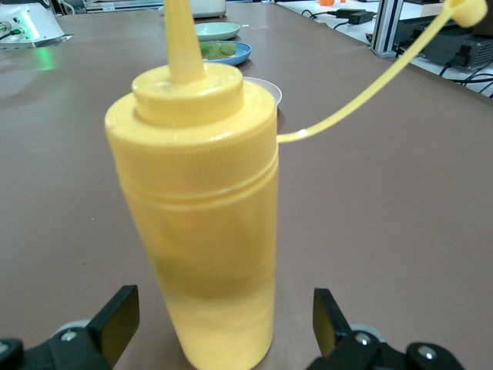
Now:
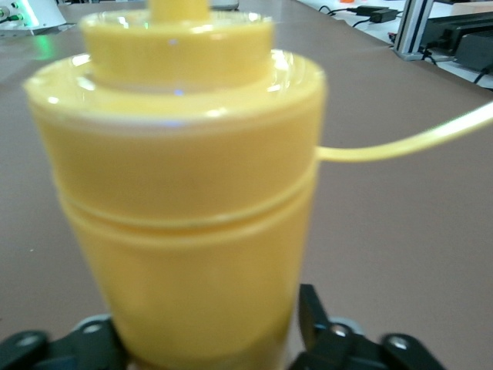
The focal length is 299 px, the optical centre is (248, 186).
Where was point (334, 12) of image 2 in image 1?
[316, 15]
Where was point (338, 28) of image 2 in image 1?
[320, 30]
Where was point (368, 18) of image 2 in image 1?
[347, 21]
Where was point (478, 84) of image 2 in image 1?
[443, 76]
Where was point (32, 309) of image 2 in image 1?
[105, 257]
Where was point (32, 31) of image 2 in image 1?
[34, 43]
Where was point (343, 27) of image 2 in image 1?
[325, 29]
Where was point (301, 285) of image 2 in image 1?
on the gripper
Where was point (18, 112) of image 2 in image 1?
[44, 117]
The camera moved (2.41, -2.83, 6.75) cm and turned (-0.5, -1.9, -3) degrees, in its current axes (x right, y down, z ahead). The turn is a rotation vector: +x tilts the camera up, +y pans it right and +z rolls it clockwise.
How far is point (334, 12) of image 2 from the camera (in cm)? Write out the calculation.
Same point in image 1: (316, 15)
Lens distortion: small
With the camera's turn undone = (316, 15) rotated by (0.5, 1.9, 3) degrees = (336, 14)
Shift in x = 336 - 334 = 2 px, too small to triangulate
Depth ≈ 111.4 cm
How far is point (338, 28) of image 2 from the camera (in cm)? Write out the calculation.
Same point in image 1: (320, 30)
Lens distortion: small
With the camera's turn undone = (320, 30) rotated by (0.5, 1.9, 3) degrees = (339, 30)
Shift in y = 30 - 28 = 2 px, too small to triangulate
Depth ≈ 89.7 cm
